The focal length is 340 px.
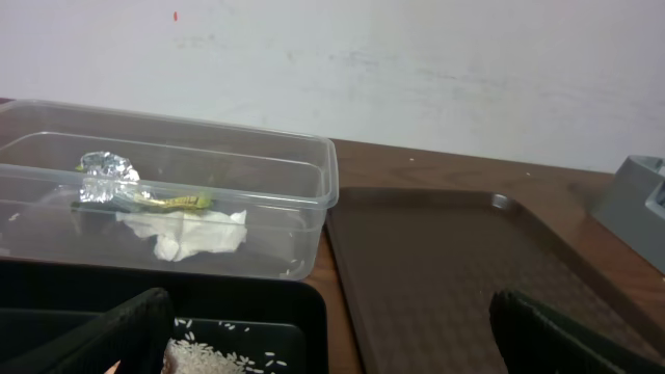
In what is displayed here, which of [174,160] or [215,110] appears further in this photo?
[215,110]

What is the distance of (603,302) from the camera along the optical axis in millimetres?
355

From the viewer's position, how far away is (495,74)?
57.4 centimetres

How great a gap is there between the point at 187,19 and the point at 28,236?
1.236 ft

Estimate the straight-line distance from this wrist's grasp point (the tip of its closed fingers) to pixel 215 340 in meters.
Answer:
0.196

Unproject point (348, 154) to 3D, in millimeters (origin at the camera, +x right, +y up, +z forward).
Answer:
(23, 56, 571)

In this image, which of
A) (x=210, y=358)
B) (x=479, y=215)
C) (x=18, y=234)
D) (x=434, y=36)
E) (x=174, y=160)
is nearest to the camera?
(x=210, y=358)

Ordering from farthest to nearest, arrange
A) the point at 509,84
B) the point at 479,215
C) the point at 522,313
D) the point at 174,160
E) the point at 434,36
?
the point at 509,84
the point at 434,36
the point at 479,215
the point at 174,160
the point at 522,313

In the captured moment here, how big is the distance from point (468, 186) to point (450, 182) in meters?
0.028

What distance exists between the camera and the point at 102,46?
0.520m

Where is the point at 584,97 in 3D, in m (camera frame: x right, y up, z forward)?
(0.451, 0.164, 0.604)

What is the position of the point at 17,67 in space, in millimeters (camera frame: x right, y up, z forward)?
(-501, 190, 528)

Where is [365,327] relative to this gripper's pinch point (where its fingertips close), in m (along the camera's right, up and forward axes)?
(0.026, -0.084, 0.188)

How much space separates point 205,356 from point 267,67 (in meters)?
0.442

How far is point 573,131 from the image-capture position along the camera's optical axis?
63.8cm

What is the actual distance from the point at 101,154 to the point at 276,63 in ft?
0.973

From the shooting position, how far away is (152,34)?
0.515 m

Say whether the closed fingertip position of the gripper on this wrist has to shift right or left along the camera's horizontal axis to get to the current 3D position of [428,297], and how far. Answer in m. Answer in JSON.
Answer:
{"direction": "right", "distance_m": 0.091}

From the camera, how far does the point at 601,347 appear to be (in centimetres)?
6.1

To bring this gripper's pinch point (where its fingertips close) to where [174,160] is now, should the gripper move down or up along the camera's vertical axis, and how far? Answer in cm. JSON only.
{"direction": "up", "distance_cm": 6.4}

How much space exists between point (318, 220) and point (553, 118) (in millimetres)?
566

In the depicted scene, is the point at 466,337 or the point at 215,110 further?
the point at 215,110

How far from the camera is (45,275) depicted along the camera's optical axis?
24.3cm

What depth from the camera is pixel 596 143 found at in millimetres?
655

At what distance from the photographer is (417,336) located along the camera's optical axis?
11.19 inches

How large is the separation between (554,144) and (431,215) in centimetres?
38.0

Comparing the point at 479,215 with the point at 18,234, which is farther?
the point at 479,215
